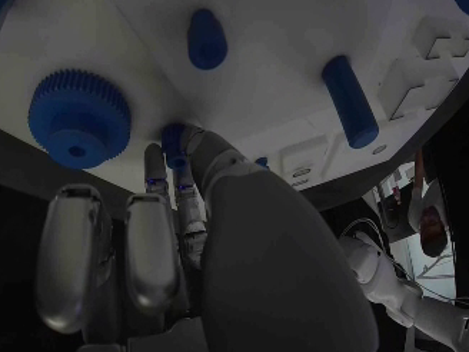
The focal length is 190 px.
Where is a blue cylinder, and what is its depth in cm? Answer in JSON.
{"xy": [348, 100], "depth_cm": 7.7}
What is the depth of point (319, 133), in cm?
17.0
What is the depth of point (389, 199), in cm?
132.3
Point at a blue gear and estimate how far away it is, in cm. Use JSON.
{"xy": [77, 118], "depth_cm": 7.4}
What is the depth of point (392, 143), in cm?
20.9
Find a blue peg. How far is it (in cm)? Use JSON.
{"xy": [208, 37], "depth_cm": 5.0}
